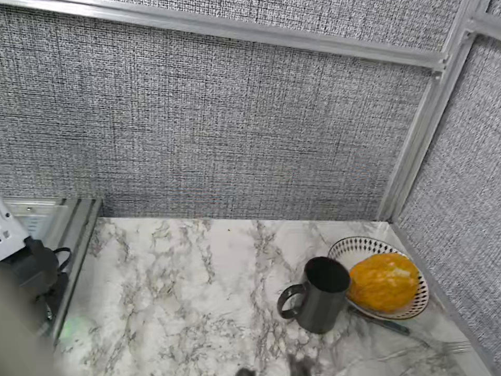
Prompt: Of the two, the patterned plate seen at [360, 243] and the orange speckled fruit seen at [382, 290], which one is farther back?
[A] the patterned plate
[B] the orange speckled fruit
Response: [A]

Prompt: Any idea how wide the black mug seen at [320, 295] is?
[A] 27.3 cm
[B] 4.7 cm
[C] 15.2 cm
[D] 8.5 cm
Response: [D]

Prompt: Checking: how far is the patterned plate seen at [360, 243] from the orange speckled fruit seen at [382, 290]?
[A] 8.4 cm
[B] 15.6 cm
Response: [B]

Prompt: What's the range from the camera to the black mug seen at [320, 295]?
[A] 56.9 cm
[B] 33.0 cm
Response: [A]

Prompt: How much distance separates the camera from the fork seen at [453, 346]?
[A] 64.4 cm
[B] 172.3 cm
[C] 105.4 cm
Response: [A]

